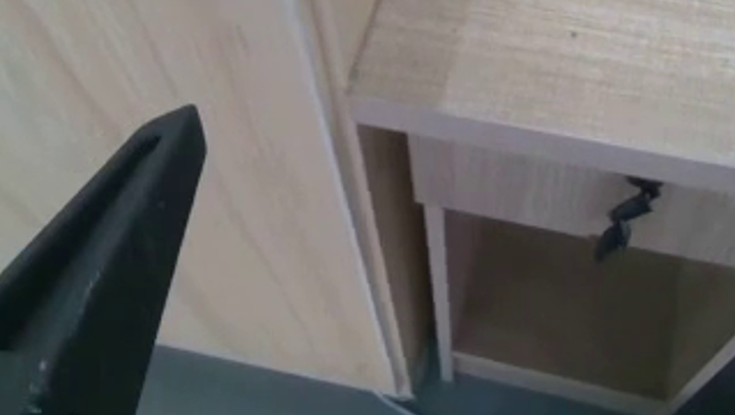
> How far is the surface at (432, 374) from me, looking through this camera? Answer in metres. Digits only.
1.031
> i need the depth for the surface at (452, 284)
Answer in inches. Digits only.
29.5
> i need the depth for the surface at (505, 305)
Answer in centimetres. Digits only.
93.8
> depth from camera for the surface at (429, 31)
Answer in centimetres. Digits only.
42.5
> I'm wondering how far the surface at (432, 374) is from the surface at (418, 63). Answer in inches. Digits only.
27.1
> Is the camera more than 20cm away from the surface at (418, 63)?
Yes
